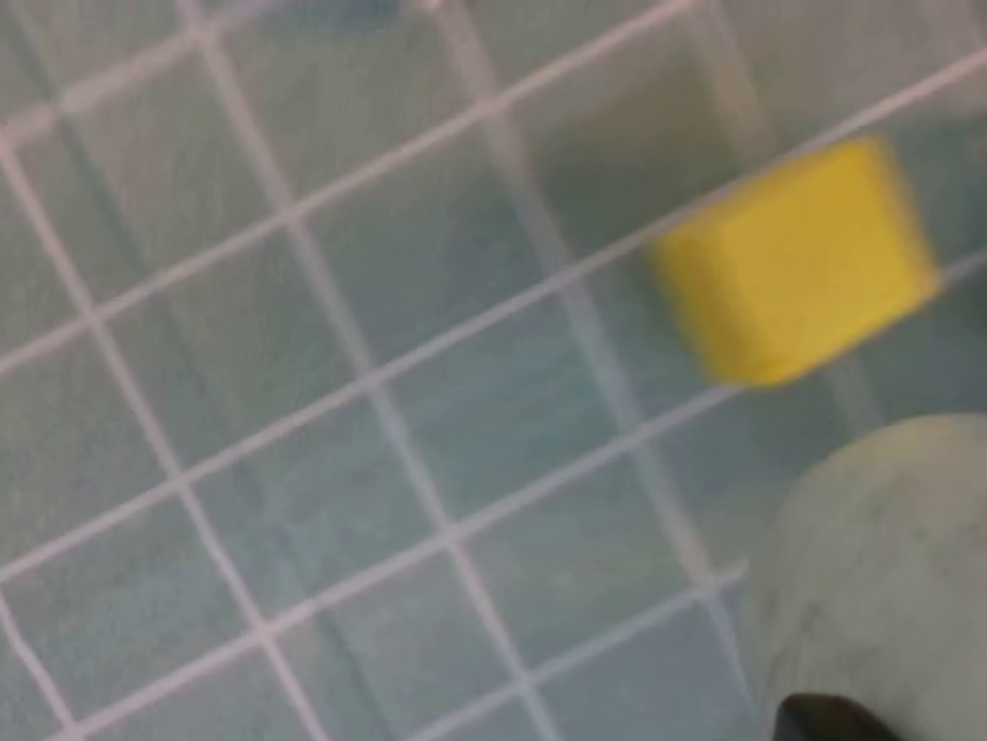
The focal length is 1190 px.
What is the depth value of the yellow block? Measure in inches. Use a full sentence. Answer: The range from the camera to the yellow block is 9.0 in.
